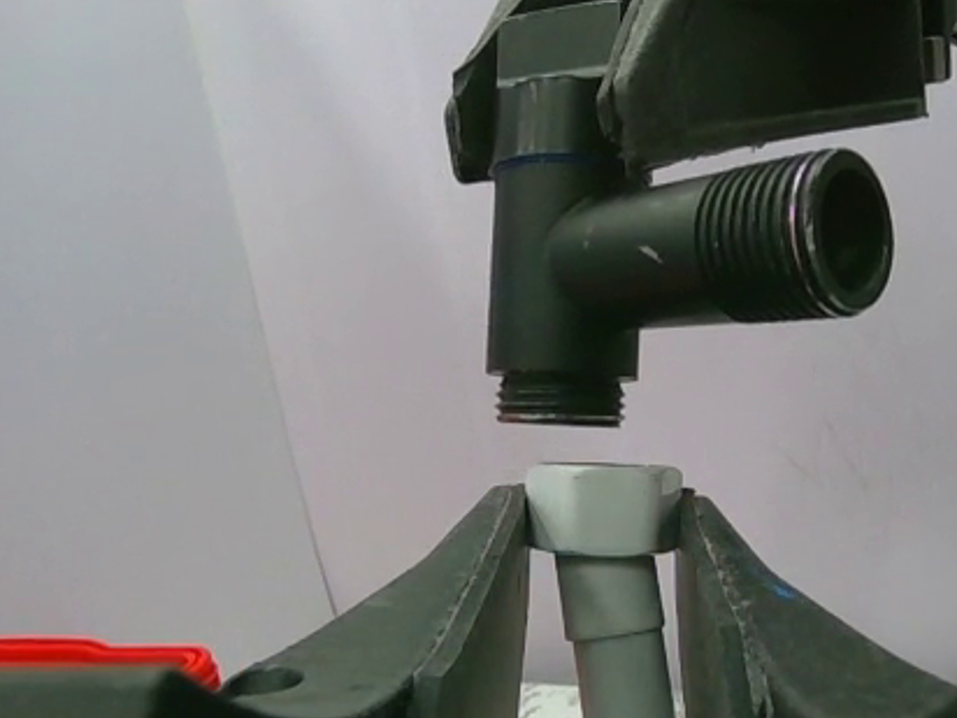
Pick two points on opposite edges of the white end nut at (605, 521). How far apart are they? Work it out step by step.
True size ≈ 1.3 cm
Edges: (605, 465), (605, 556)
Size in pixels = 556 - 465 = 91 px
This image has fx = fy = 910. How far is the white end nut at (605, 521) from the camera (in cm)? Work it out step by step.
Distance = focal length · true size / size in pixels = 910 · 1.3 / 91 = 13.0 cm
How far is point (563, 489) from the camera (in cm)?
13.7
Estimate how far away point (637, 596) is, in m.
0.139
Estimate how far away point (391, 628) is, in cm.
8.8
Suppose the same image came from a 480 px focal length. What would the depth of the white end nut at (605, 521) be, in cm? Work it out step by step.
Distance = focal length · true size / size in pixels = 480 · 1.3 / 91 = 6.9 cm
